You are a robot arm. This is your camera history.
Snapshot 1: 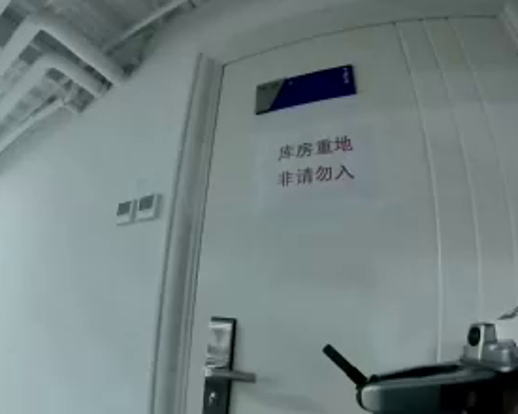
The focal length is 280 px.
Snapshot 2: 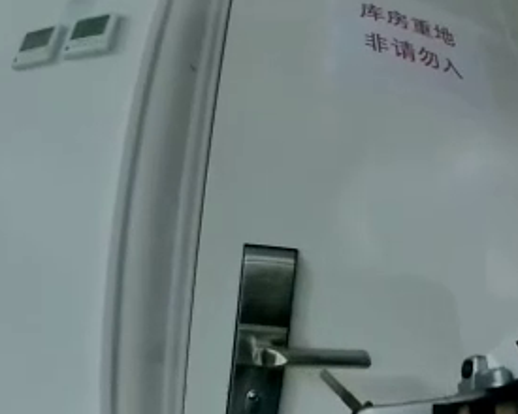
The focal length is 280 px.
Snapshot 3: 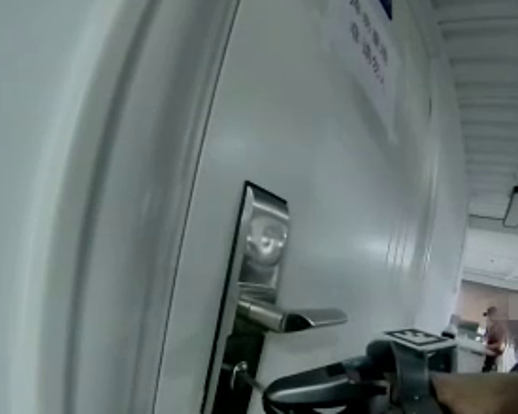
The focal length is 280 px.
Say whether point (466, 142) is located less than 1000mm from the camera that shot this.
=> No.
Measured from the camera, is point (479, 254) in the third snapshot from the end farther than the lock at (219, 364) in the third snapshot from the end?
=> No.
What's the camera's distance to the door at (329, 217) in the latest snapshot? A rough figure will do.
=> Around 426mm.
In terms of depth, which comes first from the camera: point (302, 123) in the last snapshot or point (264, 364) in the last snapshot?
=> Point (264, 364) in the last snapshot is the nearer one.
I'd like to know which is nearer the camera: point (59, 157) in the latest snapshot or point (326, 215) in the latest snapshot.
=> The closer one is point (59, 157) in the latest snapshot.
